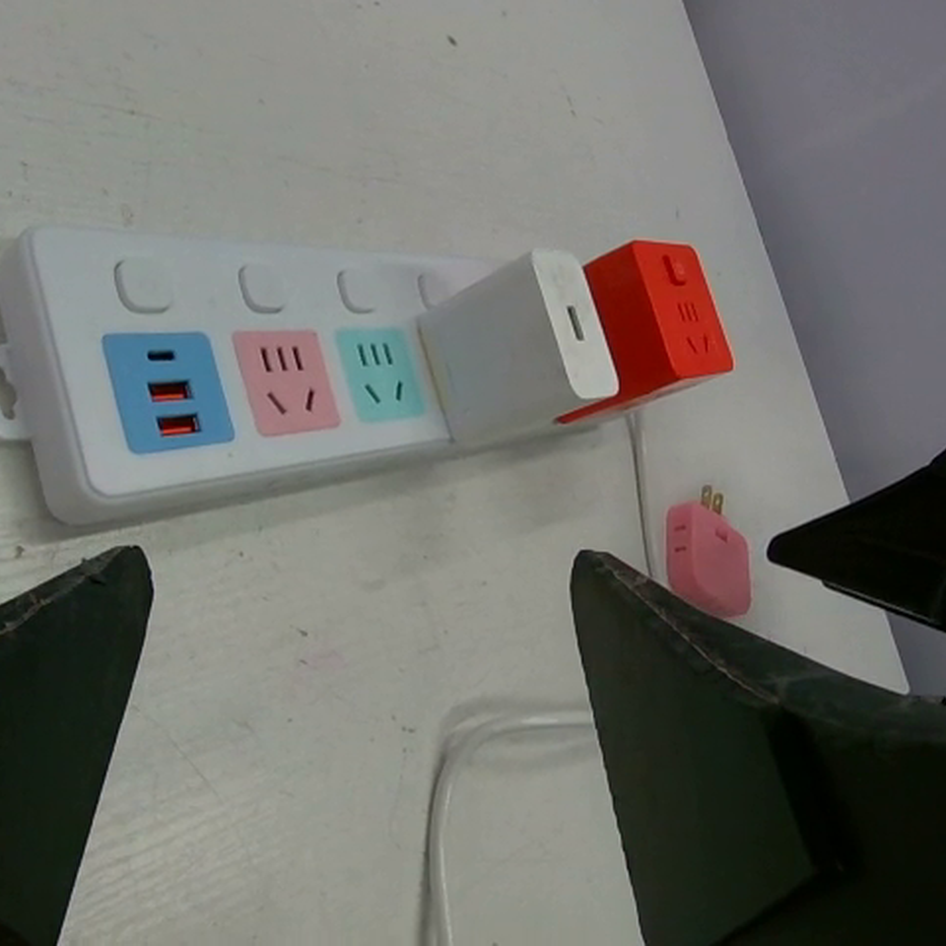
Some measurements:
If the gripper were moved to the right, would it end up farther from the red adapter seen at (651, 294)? No
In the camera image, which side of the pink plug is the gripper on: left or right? Left
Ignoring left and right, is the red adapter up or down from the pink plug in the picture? Up
